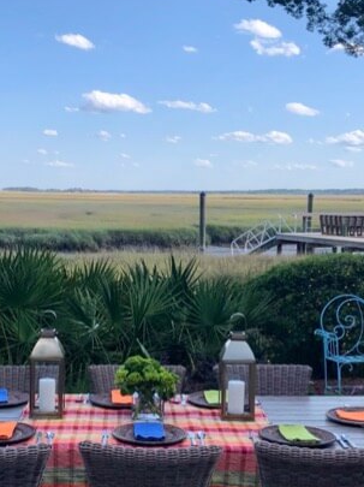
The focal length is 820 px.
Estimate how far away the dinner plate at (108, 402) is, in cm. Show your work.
Endpoints: (88, 400), (132, 402)
True span ≈ 21.2 cm
Apparent span = √((132 − 88)² + (402 − 400)²) = 44 px
Depth = focal length × true span ÷ apparent span = 820 × 21.2 ÷ 44 = 395.1 cm
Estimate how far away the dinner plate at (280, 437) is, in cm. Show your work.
Endpoints: (259, 431), (336, 439)
True span ≈ 31.8 cm
Apparent span = √((336 − 259)² + (439 − 431)²) = 77 px
Depth = focal length × true span ÷ apparent span = 820 × 31.8 ÷ 77 = 338.6 cm
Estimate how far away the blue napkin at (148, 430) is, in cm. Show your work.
Endpoints: (132, 430), (165, 430)
True span ≈ 13.2 cm
Apparent span = 165 − 132 = 33 px
Depth = focal length × true span ÷ apparent span = 820 × 13.2 ÷ 33 = 328.0 cm
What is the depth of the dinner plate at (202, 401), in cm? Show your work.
Endpoints: (187, 397), (221, 406)
True span ≈ 16.8 cm
Apparent span = √((221 − 187)² + (406 − 397)²) = 35 px
Depth = focal length × true span ÷ apparent span = 820 × 16.8 ÷ 35 = 393.6 cm
